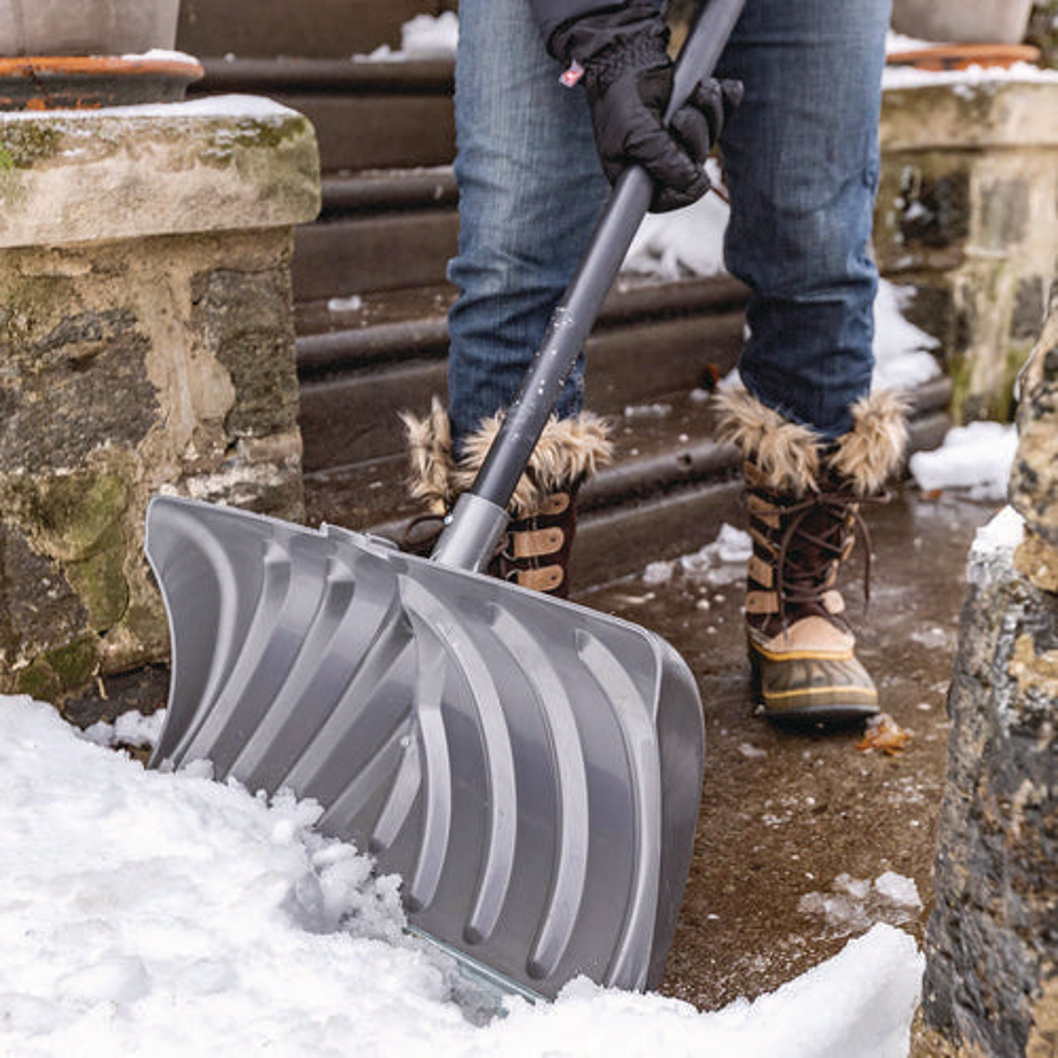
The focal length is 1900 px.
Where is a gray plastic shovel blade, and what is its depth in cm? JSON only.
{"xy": [443, 735], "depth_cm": 167.5}
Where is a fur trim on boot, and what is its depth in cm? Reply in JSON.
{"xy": [538, 479], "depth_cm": 196.6}
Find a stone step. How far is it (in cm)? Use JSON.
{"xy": [623, 494], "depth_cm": 258.4}
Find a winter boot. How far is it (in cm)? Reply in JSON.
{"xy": [809, 553], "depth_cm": 216.4}
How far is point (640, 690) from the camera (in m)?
1.544
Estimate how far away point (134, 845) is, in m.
1.661
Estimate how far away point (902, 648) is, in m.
2.334
